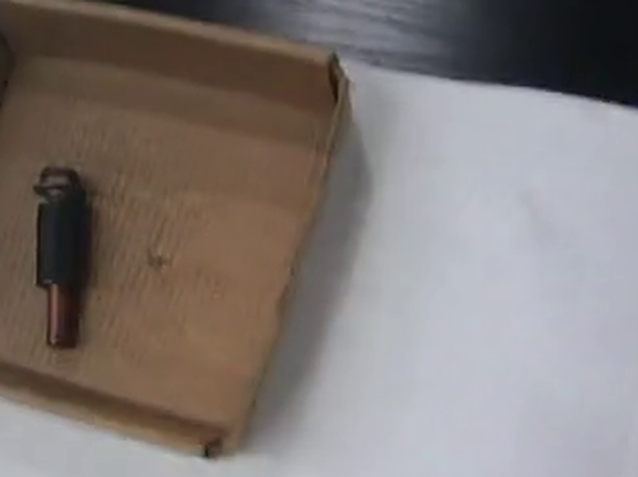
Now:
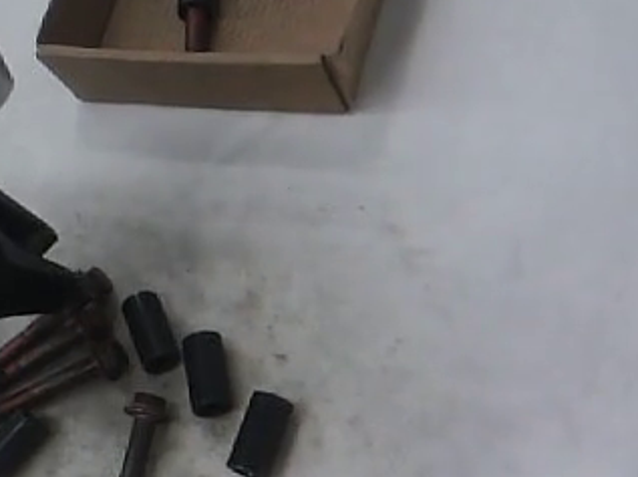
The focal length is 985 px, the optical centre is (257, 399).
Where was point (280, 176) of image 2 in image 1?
out of view
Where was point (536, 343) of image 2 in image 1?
out of view
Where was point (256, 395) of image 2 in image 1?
out of view
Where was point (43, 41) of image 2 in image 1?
out of view
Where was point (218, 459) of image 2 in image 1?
out of view
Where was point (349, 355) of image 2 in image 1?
out of view
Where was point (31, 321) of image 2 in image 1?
out of view
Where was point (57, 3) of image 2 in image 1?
out of view
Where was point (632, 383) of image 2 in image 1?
out of view
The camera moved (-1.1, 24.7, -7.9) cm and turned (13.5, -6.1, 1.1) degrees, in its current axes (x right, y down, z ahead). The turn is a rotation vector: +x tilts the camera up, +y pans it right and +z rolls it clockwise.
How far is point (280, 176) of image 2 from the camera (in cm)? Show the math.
Same point in image 1: out of view, so can't triangulate
Depth by eye ≈ 45.4 cm
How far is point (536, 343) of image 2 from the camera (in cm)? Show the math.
Same point in image 1: out of view, so can't triangulate
Depth by eye ≈ 38.6 cm
